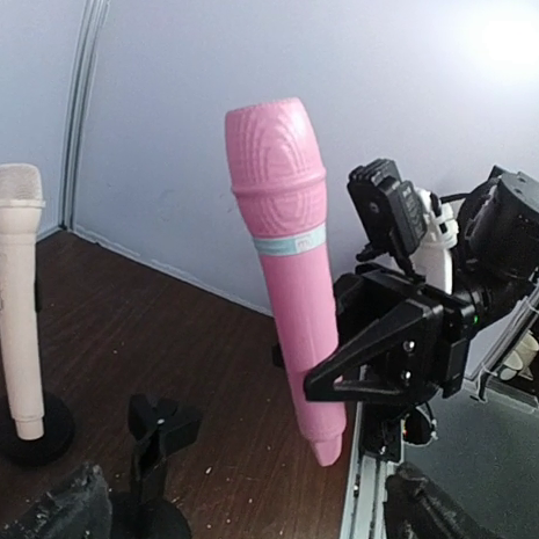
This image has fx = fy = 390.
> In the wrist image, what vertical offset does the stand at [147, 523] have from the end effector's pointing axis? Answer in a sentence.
The TCP, moving up or down in the tool frame to center on the stand at [147, 523], needs to go 0.251 m down.
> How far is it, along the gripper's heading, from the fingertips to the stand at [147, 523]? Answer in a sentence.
The fingertips would draw even with the stand at [147, 523] after a forward move of 0.132 m.
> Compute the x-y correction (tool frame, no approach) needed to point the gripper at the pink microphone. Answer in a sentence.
Relative to where the gripper currently aims, the pink microphone lies 0.011 m right and 0.066 m up.
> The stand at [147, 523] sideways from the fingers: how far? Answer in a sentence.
To line the gripper up with the stand at [147, 523], it needs to move 0.094 m left.
